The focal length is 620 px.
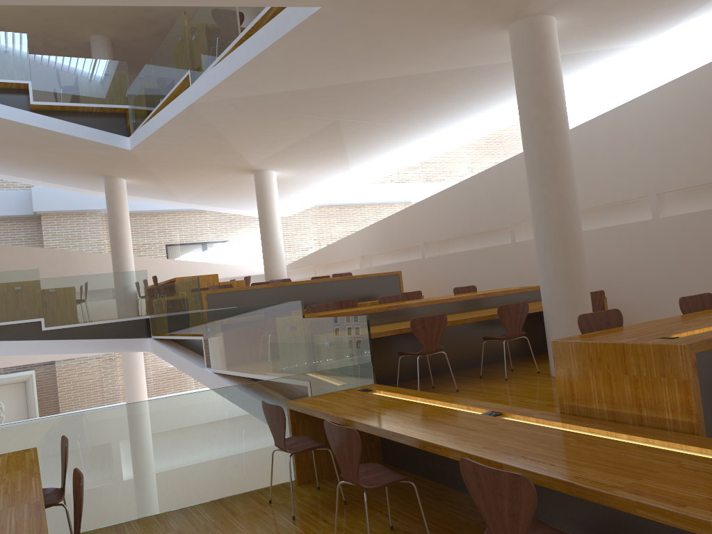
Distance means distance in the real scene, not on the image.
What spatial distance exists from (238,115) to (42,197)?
792cm

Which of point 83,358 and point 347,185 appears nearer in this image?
point 347,185

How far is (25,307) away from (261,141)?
4.45 metres

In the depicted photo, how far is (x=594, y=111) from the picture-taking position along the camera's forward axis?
739cm

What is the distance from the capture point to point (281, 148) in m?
10.2

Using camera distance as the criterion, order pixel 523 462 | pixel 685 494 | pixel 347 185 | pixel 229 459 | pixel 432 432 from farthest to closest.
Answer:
1. pixel 347 185
2. pixel 229 459
3. pixel 432 432
4. pixel 523 462
5. pixel 685 494

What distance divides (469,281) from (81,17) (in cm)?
912

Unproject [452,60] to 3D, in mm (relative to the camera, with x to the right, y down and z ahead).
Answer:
(1043, -2240, 6678)

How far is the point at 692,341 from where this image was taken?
2.65 m

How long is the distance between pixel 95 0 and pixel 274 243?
7.64 meters

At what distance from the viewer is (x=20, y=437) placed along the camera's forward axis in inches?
153

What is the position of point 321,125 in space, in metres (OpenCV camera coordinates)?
(-0.50, -2.05, 8.93)

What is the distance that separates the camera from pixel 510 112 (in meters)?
8.61

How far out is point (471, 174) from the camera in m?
9.43

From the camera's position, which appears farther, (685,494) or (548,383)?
(548,383)

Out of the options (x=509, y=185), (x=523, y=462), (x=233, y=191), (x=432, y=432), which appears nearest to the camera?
(x=523, y=462)

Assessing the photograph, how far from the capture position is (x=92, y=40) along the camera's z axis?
42.1 feet

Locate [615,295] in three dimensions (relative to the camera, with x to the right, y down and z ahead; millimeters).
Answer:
(3030, 329, 7193)

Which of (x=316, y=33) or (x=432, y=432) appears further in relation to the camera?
(x=316, y=33)

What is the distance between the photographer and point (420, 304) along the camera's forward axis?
21.3 ft

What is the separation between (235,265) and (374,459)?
11.5 meters

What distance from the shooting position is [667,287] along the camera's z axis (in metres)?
6.61

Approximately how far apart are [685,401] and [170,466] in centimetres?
323
